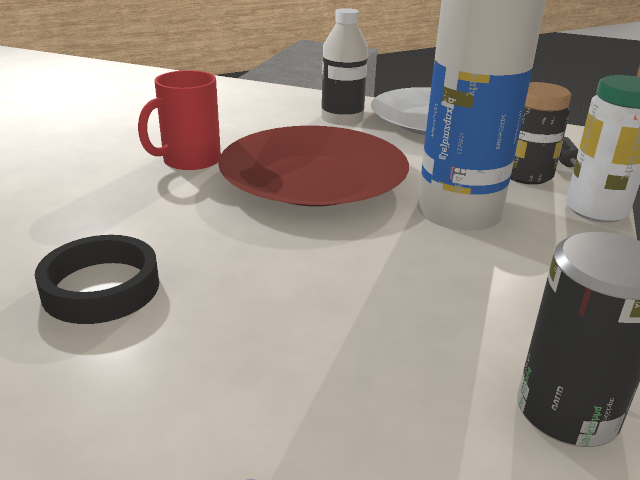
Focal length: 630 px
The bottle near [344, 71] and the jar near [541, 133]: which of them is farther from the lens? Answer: It would be the bottle.
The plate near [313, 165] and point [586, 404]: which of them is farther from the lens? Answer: It would be the plate near [313, 165].
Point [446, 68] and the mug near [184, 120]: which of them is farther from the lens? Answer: It would be the mug near [184, 120].
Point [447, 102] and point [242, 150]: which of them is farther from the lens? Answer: It would be point [242, 150].
